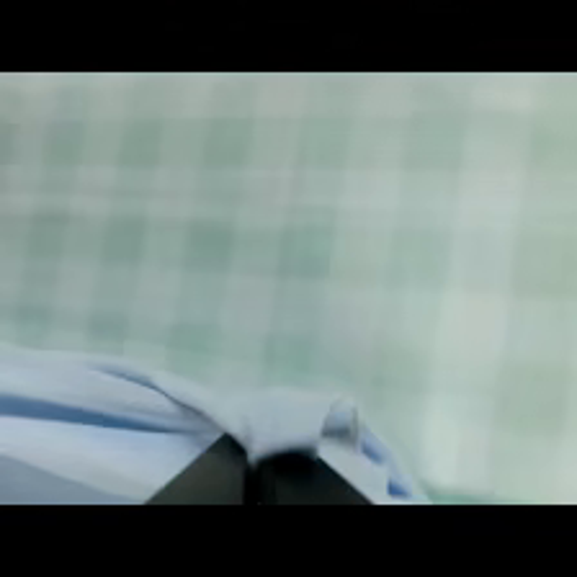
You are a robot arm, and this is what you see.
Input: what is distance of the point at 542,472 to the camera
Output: 357 mm.
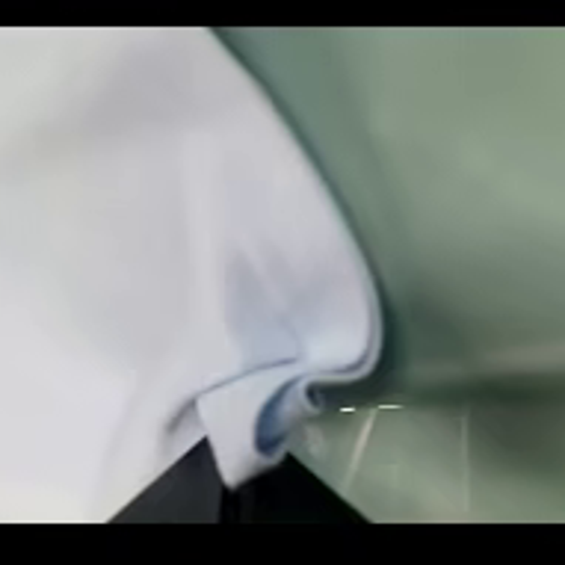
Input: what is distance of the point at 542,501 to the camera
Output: 159 mm.
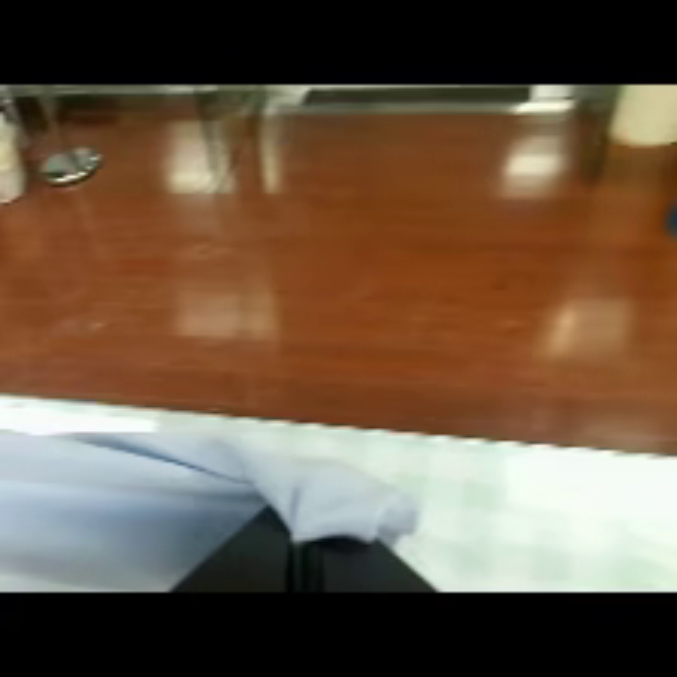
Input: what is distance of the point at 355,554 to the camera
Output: 148 mm.
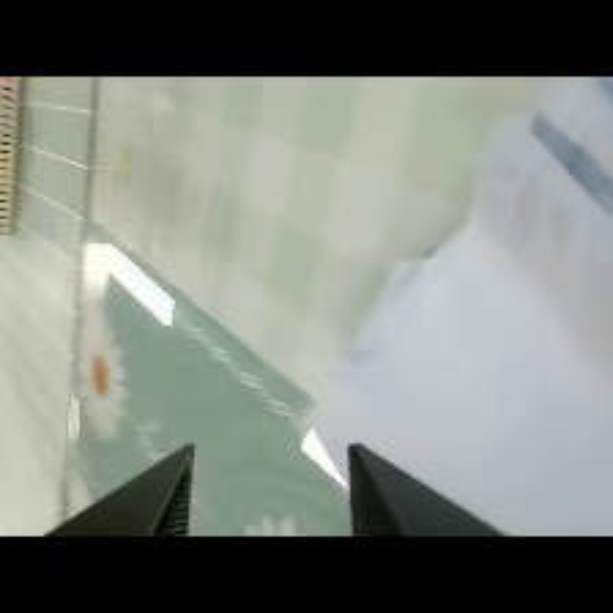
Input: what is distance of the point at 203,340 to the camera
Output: 428 mm.
